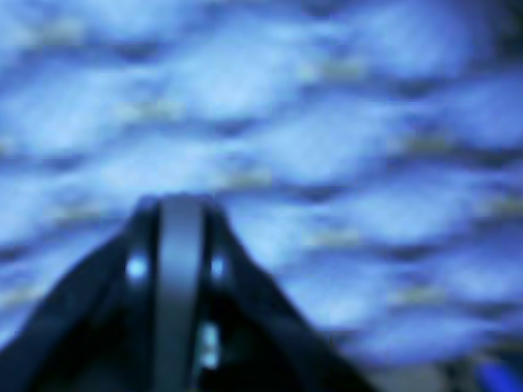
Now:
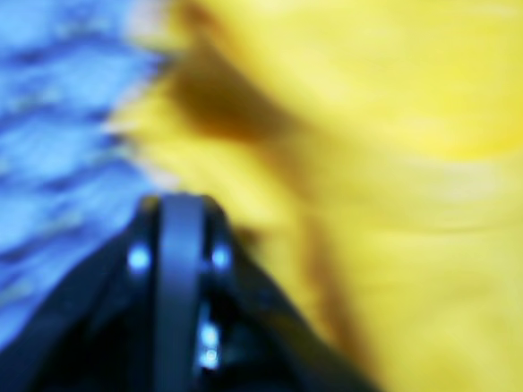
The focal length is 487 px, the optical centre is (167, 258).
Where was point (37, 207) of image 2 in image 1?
out of view
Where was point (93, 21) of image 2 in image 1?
out of view
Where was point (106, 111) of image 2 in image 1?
out of view
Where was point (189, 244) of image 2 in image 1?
moved
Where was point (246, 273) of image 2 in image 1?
on the gripper
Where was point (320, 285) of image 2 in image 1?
out of view
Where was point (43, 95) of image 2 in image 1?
out of view
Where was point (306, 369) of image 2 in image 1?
on the gripper
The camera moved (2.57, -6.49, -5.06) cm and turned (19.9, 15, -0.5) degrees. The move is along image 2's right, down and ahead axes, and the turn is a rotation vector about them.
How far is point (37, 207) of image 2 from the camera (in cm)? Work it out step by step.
Match in image 1: out of view, so can't triangulate
Depth ≈ 15.1 cm
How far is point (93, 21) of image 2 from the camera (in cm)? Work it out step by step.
Match in image 1: out of view, so can't triangulate
Depth ≈ 14.9 cm
